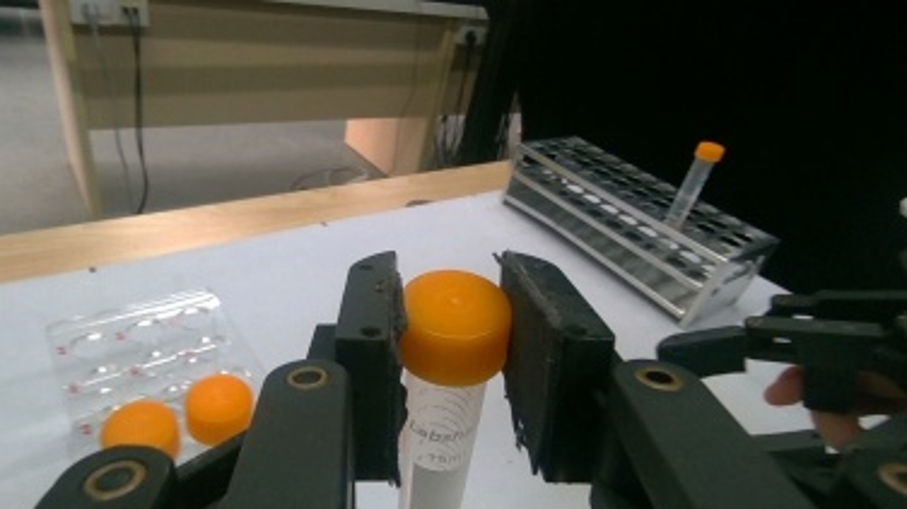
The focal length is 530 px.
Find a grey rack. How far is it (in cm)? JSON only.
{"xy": [691, 266], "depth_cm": 45.5}
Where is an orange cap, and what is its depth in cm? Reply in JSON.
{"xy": [454, 343], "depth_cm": 9.5}
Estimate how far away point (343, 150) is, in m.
2.373
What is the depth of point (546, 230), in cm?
57.0
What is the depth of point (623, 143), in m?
1.229
